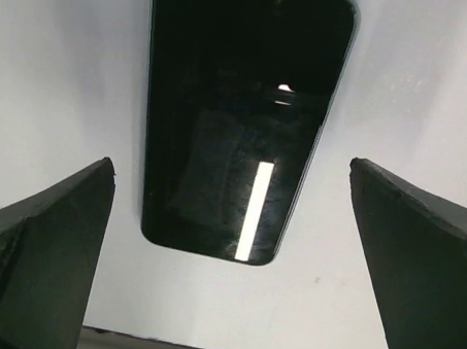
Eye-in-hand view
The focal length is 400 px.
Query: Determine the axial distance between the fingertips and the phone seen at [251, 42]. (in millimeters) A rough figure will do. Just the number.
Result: 30
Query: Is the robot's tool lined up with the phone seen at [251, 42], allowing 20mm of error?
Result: no
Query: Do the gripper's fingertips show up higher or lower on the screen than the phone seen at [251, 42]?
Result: lower
